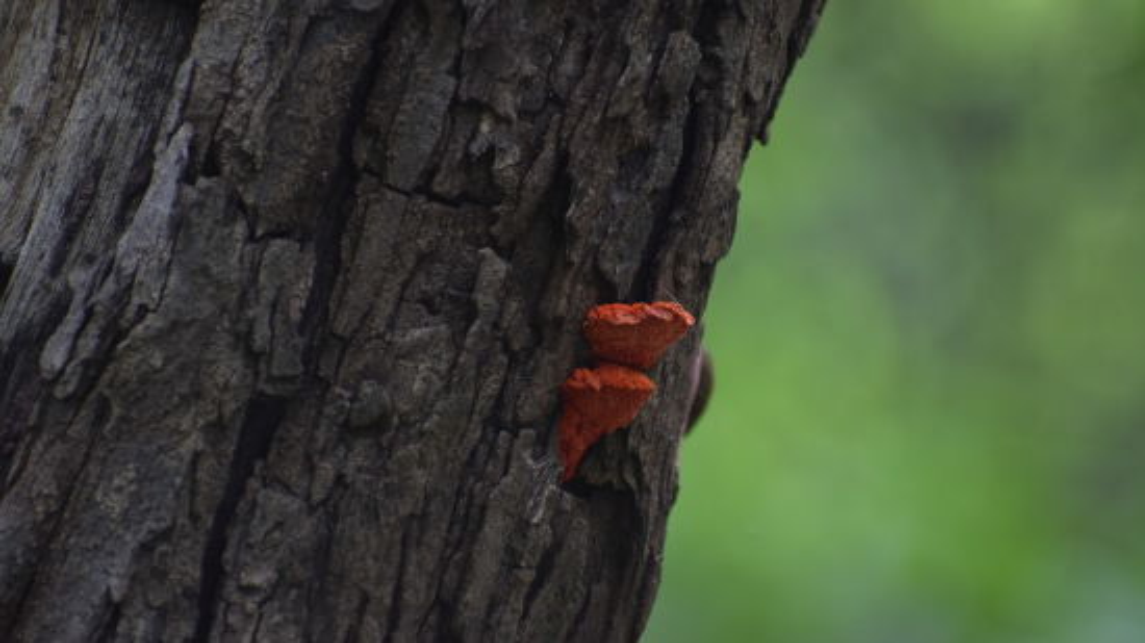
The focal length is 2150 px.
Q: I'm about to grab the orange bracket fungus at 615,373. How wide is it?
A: 3.2 cm
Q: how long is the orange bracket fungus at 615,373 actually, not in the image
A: 7.5 cm
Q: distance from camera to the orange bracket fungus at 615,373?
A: 80.1 cm
